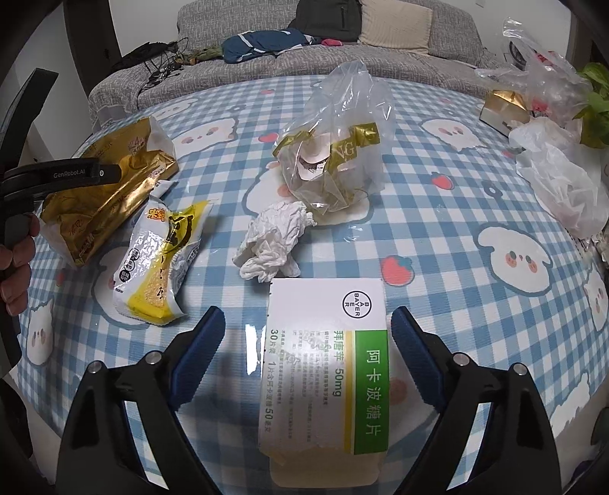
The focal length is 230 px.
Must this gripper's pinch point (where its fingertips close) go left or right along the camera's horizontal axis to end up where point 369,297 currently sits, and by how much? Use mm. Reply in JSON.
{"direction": "right", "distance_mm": 29}

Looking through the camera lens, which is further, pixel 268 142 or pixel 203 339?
pixel 268 142

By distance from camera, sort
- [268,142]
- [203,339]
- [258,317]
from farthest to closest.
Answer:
[268,142] > [258,317] > [203,339]

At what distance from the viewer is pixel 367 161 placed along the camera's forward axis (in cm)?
14.7

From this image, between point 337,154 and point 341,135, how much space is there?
0.015 meters

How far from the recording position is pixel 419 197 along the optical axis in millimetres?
185

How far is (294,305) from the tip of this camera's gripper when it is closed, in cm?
1.7

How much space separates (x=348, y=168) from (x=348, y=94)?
0.053m

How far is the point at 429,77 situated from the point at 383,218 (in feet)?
2.988

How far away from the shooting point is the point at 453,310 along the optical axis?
0.431ft

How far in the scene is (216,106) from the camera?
1.015 ft

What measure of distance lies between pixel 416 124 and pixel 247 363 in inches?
12.70

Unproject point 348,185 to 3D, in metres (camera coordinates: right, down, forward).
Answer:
(0.025, -0.041, 0.150)

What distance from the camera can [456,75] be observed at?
0.666 m

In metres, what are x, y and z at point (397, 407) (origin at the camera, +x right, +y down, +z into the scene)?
(0.049, 0.090, 0.103)

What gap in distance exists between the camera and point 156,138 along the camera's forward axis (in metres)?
0.195

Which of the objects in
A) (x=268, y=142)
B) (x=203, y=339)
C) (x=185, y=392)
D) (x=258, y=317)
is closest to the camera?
(x=185, y=392)

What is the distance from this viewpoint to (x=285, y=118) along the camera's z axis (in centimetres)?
26.2

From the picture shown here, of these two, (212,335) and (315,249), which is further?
(315,249)

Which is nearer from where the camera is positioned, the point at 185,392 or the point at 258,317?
the point at 185,392

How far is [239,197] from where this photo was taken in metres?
0.189

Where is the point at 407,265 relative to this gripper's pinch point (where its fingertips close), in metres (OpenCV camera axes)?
(0.065, -0.024, 0.021)

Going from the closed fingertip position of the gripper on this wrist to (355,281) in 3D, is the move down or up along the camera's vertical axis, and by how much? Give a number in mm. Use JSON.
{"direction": "up", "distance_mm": 19}

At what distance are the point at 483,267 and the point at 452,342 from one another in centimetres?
6.9

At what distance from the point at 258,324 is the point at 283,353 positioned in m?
0.035

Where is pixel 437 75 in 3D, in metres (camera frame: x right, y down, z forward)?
(0.527, -0.711, 0.667)

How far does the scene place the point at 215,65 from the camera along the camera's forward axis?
0.699m
